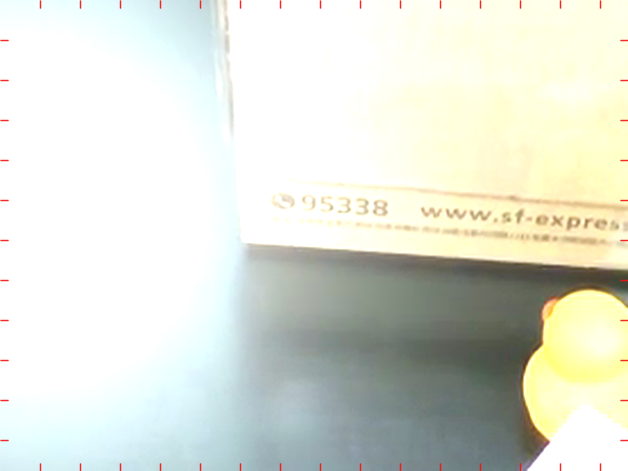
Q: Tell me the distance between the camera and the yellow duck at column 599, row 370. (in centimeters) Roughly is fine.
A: 43
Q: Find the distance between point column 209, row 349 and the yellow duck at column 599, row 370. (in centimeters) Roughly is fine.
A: 13
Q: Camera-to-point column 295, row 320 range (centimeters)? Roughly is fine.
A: 48
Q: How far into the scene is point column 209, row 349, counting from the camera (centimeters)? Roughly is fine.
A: 47
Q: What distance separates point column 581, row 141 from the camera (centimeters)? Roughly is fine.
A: 44
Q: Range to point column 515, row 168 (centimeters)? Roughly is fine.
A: 45
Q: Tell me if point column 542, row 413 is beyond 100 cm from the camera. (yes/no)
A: no
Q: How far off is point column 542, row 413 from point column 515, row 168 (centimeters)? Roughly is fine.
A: 8
